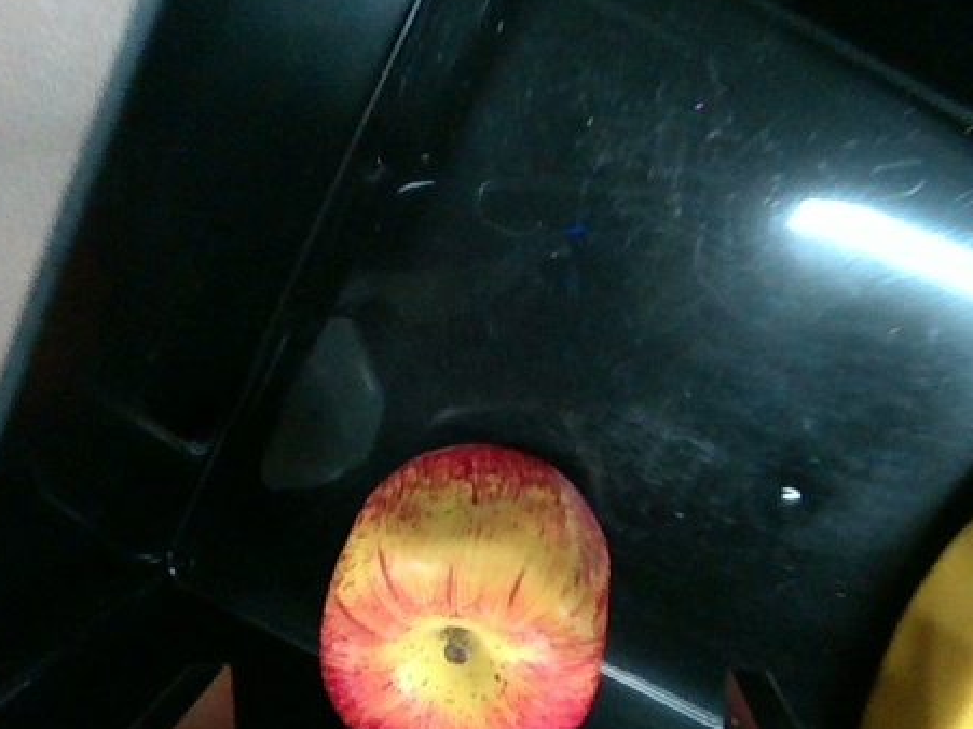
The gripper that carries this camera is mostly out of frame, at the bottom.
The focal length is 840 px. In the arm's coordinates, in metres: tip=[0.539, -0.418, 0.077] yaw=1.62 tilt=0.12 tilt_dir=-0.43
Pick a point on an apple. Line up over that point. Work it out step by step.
Apple: pixel (469, 594)
Going straight down, the gripper lands at: (485, 681)
Gap right in the image ≈ -0.003 m
Gap up in the image ≈ 0.020 m
Image right, in the arm's axes = (cos(yaw), sin(yaw)) = (cos(1.62), sin(1.62)) = (-0.049, 0.999)
Image up, in the arm's axes = (-sin(yaw), cos(yaw)) = (-0.999, -0.049)
Move = gap right × image right + gap up × image up = -0.003 × (-0.049, 0.999) + 0.020 × (-0.999, -0.049) = (-0.020, -0.004) m
New position = tip + move = (0.539, -0.418) + (-0.020, -0.004) = (0.519, -0.422) m
Distance to move = √((-0.020)² + (-0.004)²) = 0.02040 m
Lined up already (within 0.02 m)? 0.02040 ≥ 0.02, so no
